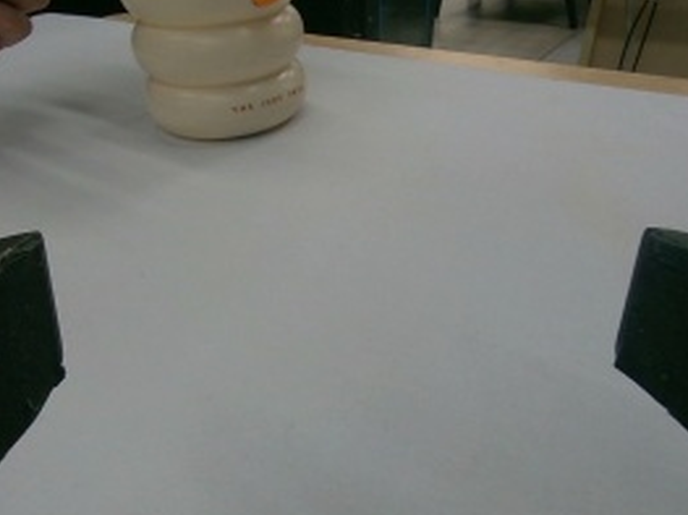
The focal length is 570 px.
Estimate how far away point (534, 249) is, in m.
0.232
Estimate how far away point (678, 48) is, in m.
1.272
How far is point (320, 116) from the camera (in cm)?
36.8
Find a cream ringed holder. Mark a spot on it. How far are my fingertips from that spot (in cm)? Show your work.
Where the fingertips would meet: pixel (342, 294), depth ≈ 11.2 cm
Cream ringed holder: pixel (221, 37), depth ≈ 30.5 cm
Forward = object depth - fingertip depth = 30.5 - 11.2 = 19.3 cm
Right of the fingertips ≈ -5.0 cm
Down from the fingertips ≈ -12.7 cm
Straight-line distance = √(forward² + right² + down²) = √(19.3² + (-5.0)² + (-12.7)²) = 23.6 cm
